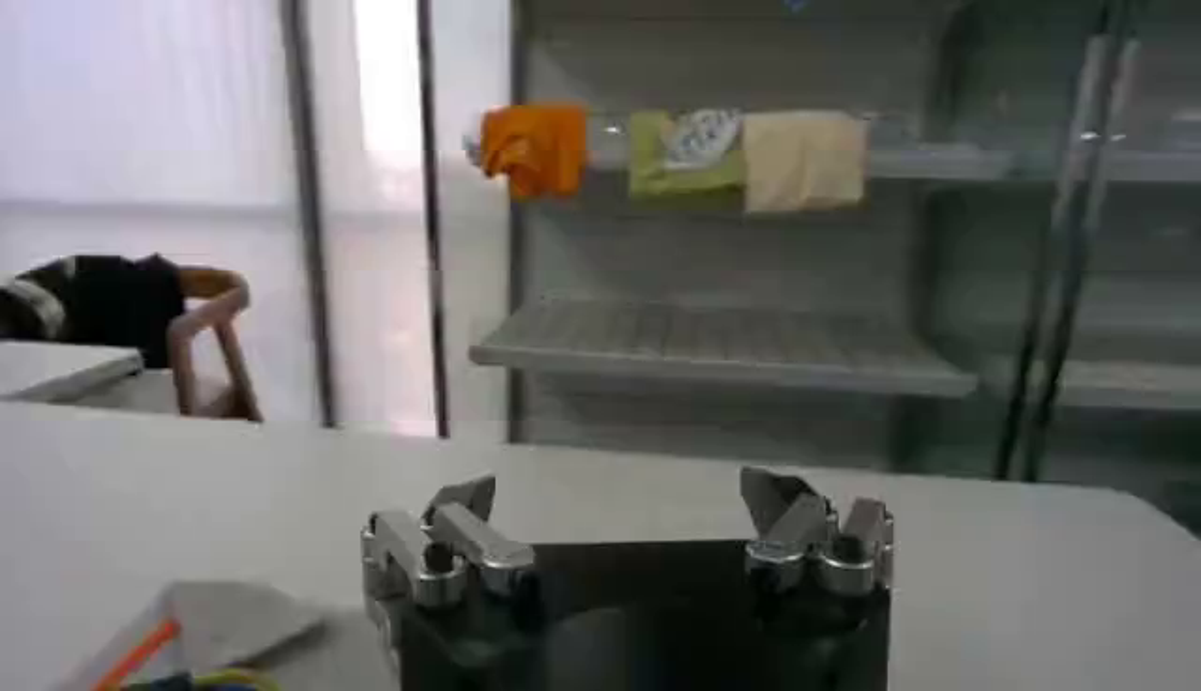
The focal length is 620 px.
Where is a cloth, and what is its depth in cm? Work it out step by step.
Position in the image: (807, 147)
Endpoints: (748, 163), (864, 159)
Size in the image = √((864 − 748)² + (163 − 159)²) = 116 px
True size ≈ 18.5 cm
Distance from the camera = focal length × true size / size in the image = 620 × 18.5 / 116 = 98.9 cm
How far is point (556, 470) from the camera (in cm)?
56.7
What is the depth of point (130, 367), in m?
0.875
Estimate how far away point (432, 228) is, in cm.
101.6
